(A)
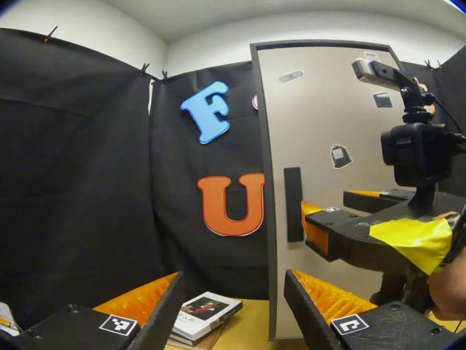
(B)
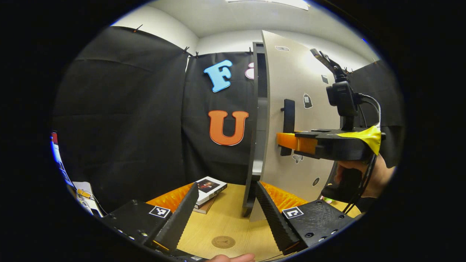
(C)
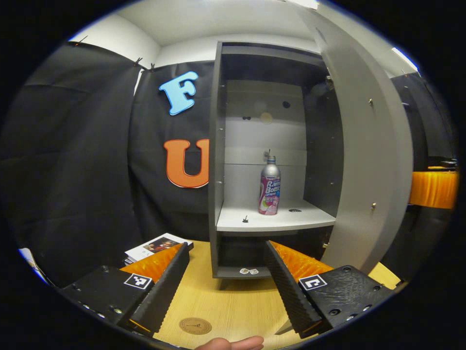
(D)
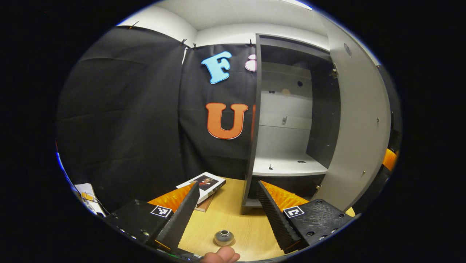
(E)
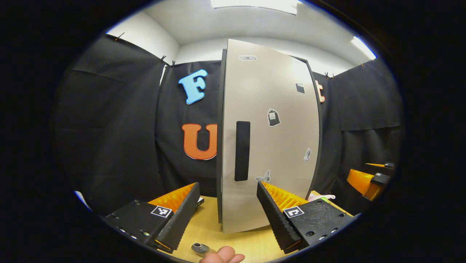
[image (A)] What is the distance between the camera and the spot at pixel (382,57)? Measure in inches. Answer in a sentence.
It's about 13.0 inches away.
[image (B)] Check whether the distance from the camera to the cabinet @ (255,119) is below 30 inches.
yep
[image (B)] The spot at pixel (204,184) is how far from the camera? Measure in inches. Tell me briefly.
Close to 24.2 inches.
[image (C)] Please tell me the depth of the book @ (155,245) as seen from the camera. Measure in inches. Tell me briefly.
Roughly 20.4 inches from the viewpoint.
